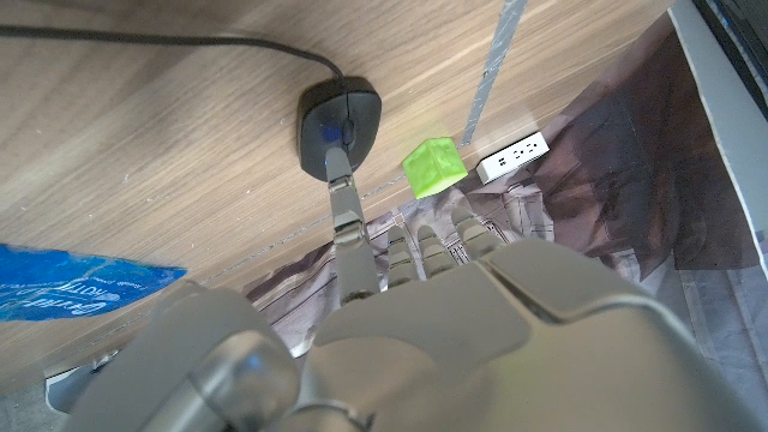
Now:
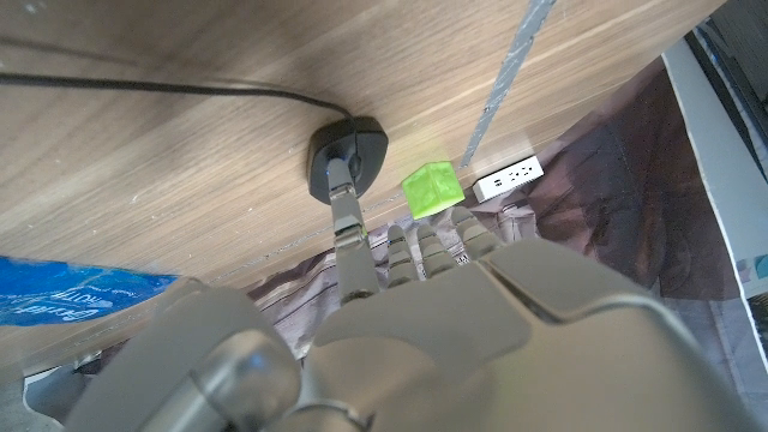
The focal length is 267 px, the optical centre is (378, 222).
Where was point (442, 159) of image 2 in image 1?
[442, 134]
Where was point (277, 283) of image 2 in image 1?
[284, 276]
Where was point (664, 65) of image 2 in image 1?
[672, 25]
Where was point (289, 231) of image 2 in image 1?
[291, 218]
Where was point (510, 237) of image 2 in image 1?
[517, 217]
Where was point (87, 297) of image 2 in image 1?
[92, 289]
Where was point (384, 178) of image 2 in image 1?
[383, 156]
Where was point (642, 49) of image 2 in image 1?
[647, 1]
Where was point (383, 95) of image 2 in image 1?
[374, 54]
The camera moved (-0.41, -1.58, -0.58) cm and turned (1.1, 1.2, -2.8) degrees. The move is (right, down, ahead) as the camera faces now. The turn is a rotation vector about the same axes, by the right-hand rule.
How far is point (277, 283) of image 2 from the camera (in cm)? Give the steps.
Same point in image 1: (284, 276)
Lens distortion: small
With the camera's turn undone = (284, 276) rotated by (-1.1, -1.2, 2.8) degrees = (275, 277)
Shift in y = 277 - 283 = -6 px, too small to triangulate
Depth by eye: about 76.2 cm
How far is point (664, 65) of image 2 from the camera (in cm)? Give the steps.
Same point in image 1: (672, 25)
Lens distortion: small, but non-square pixels can throw off triangulation
Depth by eye: about 52.1 cm
